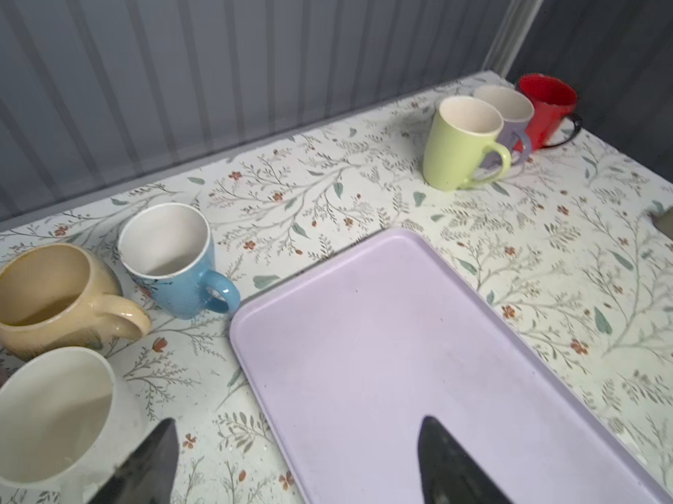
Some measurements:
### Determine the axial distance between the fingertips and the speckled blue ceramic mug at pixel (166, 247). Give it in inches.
10 in

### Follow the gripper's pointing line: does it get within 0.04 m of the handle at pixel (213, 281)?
nope

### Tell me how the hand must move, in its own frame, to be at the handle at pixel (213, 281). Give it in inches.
left: 3 in, down: 3 in and forward: 8 in

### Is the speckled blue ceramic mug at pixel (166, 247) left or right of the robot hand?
left

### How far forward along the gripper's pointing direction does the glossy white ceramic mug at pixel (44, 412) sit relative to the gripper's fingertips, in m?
0.12 m

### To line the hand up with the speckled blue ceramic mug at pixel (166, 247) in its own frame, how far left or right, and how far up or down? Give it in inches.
left: 5 in and down: 3 in

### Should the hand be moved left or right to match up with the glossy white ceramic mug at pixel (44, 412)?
left

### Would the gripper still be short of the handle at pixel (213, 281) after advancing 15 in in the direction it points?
nope

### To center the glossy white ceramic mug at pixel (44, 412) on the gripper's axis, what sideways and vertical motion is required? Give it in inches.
left: 8 in and down: 6 in

